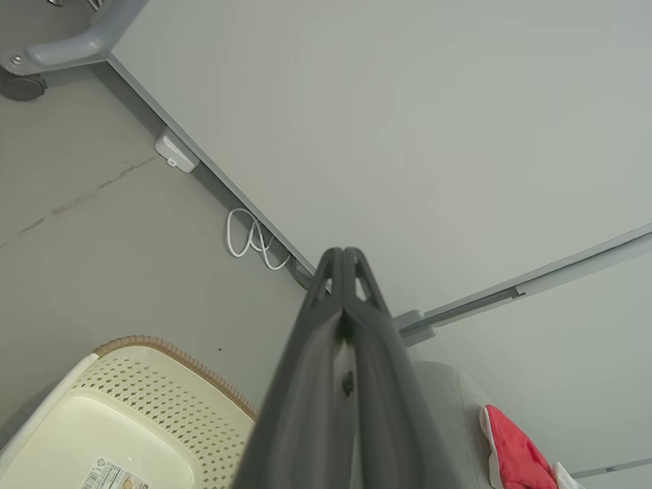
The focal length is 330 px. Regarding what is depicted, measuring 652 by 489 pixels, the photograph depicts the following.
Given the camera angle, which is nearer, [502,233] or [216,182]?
[502,233]

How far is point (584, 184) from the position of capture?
0.63 metres

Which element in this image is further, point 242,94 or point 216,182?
point 216,182

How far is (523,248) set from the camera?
745mm

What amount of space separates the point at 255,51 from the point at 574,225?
755mm

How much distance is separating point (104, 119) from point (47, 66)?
133mm

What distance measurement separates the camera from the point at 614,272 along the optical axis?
0.73 metres

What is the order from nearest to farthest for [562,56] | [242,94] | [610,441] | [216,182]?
[562,56] < [242,94] < [216,182] < [610,441]

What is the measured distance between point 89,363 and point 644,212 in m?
0.98

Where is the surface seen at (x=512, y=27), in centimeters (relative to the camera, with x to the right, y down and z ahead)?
(31.0, -36.2, 50.7)

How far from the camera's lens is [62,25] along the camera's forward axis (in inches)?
26.74

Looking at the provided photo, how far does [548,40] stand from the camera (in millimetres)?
506

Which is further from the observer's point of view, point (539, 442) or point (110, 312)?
point (539, 442)

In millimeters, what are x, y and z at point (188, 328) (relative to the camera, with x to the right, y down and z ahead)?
(-245, 150, 615)

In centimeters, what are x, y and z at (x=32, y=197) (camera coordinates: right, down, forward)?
(-43.4, -7.0, 50.5)

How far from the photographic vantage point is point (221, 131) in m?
0.70

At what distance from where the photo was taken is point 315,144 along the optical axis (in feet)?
2.25

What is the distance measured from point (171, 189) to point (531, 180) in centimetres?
75.8

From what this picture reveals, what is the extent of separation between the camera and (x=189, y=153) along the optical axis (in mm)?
757

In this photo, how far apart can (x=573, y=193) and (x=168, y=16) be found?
2.825 ft

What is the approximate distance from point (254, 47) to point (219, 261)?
1.418 feet

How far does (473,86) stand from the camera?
56.9 cm

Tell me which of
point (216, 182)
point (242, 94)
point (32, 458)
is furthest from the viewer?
point (216, 182)
